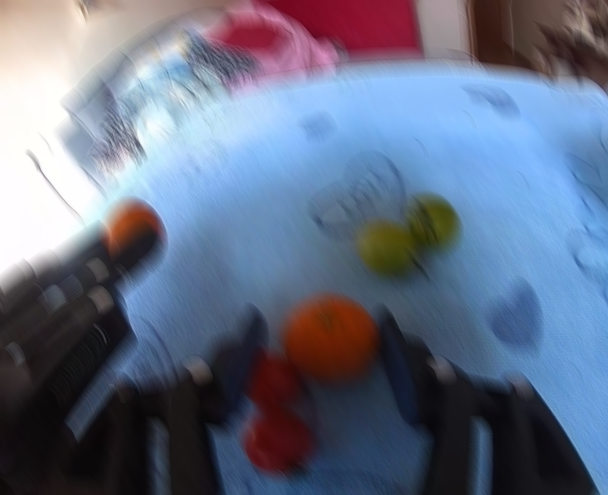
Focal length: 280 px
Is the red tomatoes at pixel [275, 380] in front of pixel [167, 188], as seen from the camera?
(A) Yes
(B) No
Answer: (A)
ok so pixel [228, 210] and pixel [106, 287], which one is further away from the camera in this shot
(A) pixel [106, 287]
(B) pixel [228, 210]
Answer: (B)
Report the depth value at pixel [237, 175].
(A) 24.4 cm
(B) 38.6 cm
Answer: (A)
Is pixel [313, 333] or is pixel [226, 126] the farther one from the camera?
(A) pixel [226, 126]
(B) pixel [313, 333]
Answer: (A)
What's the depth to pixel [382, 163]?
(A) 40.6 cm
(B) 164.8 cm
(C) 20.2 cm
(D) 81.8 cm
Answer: (C)
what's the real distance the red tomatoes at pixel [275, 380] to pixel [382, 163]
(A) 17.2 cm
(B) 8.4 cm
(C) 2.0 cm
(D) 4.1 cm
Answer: (A)
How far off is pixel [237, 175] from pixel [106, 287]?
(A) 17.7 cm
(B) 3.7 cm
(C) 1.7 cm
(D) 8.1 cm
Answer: (A)
